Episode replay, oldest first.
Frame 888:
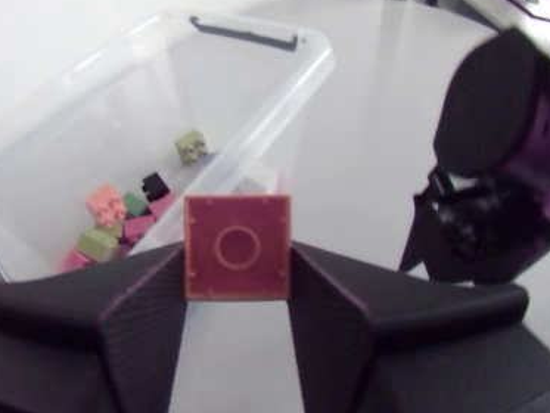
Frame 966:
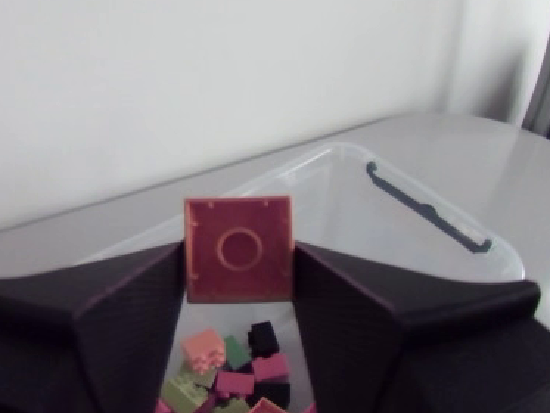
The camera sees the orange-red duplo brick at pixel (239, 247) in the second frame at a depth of 100 mm.
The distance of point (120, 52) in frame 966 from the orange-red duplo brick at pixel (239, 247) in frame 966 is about 367 mm.
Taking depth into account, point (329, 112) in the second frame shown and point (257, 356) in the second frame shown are 452 mm apart.
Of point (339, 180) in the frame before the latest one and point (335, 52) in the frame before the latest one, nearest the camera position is point (339, 180) in the frame before the latest one.
